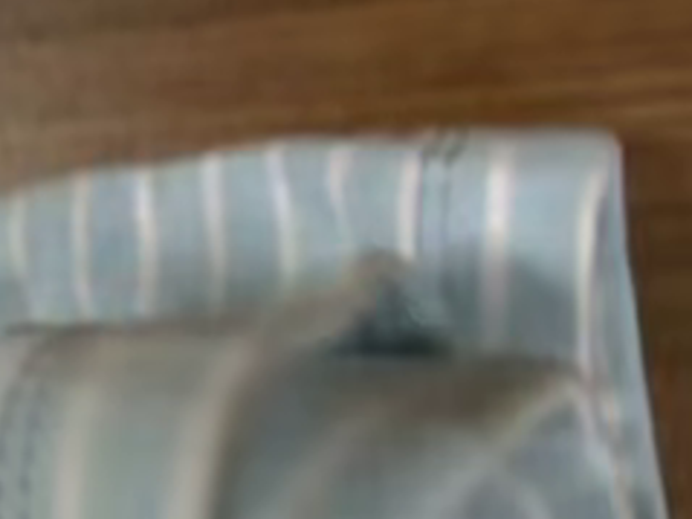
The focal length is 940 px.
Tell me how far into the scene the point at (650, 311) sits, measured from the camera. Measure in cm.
approx. 13.3 cm
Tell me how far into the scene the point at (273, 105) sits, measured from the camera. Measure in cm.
approx. 14.0 cm
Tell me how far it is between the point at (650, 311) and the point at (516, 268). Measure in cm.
approx. 1.9 cm
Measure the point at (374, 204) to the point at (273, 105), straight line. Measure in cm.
approx. 2.3 cm
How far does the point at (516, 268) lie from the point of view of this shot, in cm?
approx. 12.7 cm
